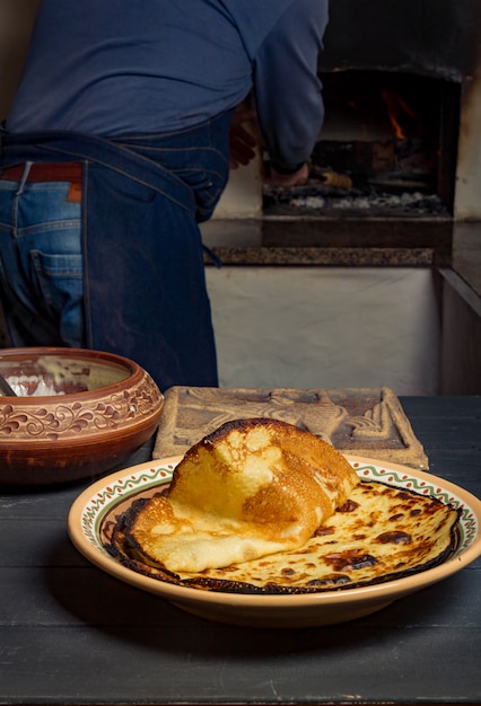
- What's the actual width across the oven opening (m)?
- Around 0.49 metres across.
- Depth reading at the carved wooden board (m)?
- About 1.53 metres from the camera.
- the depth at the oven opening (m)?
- Roughly 3.12 metres from the viewpoint.
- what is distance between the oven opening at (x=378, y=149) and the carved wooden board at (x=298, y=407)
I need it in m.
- Looks like 1.68 metres.
